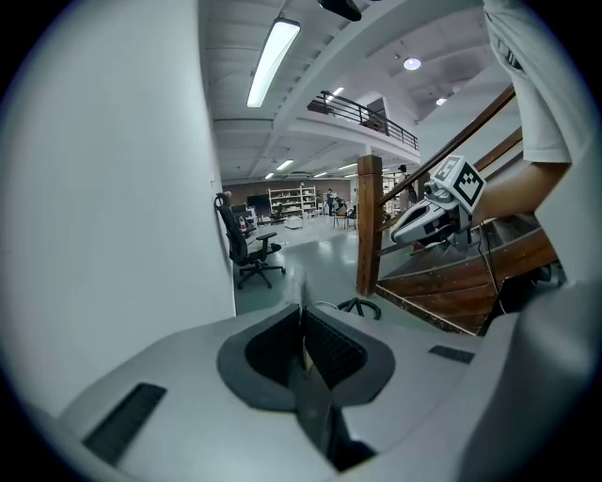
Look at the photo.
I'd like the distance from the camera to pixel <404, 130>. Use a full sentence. Pixel <404, 130> has a depth from the camera of 3.91m.
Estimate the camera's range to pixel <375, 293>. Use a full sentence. Pixel <375, 293> appears at a camera distance of 1.31m.
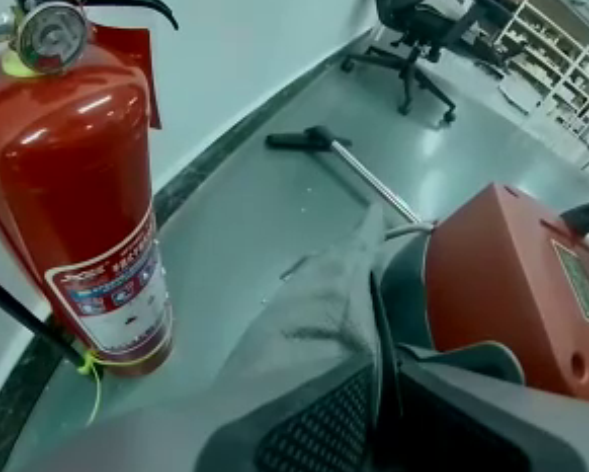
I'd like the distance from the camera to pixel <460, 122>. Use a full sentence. Pixel <460, 122> has a depth from the camera of 1.51m.
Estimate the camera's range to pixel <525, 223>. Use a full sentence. Pixel <525, 223> appears at a camera distance of 0.15m.
